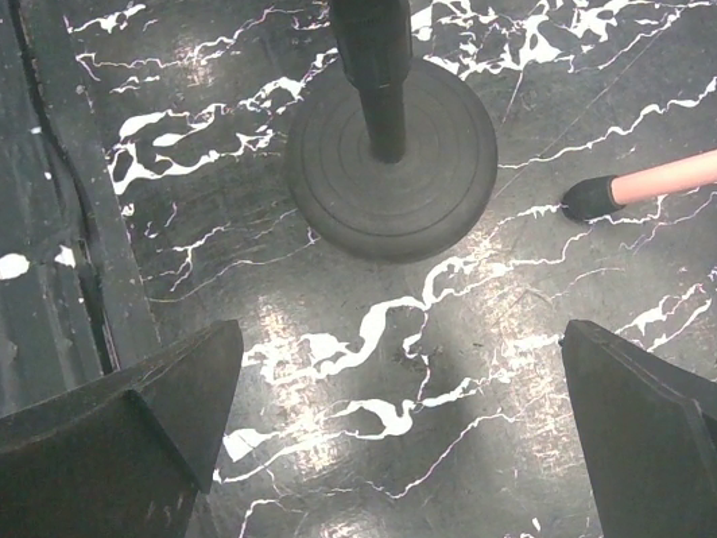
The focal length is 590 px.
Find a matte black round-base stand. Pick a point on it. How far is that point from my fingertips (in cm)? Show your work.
Where the fingertips would meet: pixel (400, 331), depth ≈ 14.9 cm
Matte black round-base stand: pixel (392, 148), depth ≈ 28.3 cm
Forward = object depth - fingertip depth = 28.3 - 14.9 = 13.4 cm
Right of the fingertips ≈ -0.5 cm
Down from the fingertips ≈ -7.1 cm
Straight-line distance = √(forward² + right² + down²) = √(13.4² + (-0.5)² + (-7.1)²) = 15.2 cm
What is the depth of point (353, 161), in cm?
30.9
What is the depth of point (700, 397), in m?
0.091
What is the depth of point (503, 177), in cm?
30.8
